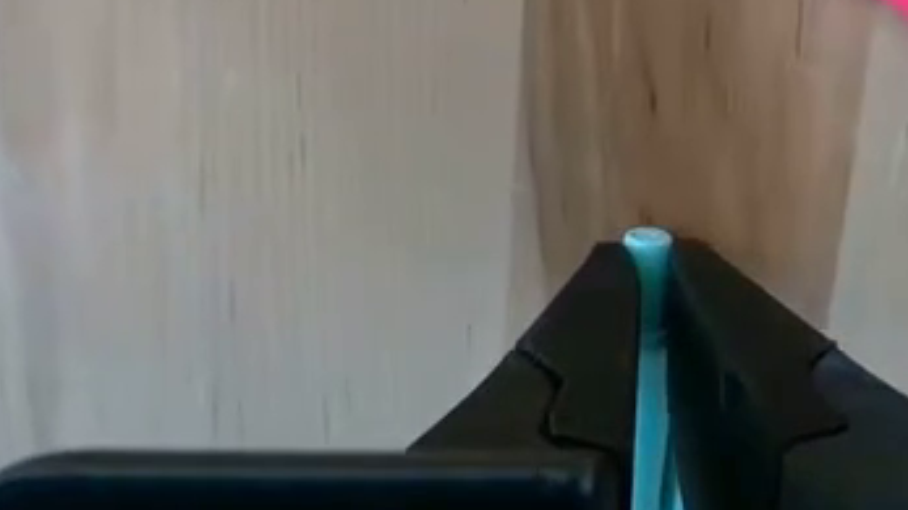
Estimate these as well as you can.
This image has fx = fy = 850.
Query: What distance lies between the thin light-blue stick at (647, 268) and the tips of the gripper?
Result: 10 millimeters
